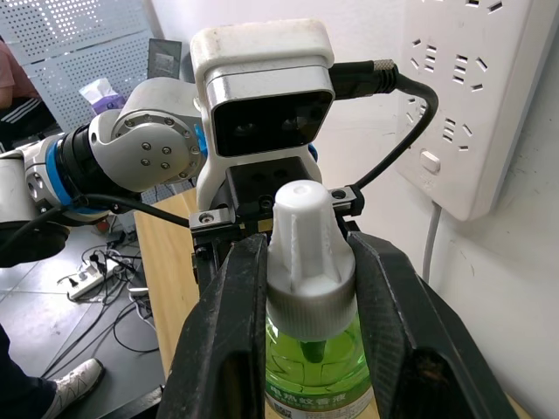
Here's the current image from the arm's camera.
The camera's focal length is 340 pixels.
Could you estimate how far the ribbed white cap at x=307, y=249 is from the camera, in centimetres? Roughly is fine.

approx. 8 cm

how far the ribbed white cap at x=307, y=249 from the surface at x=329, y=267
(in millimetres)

approx. 8 mm

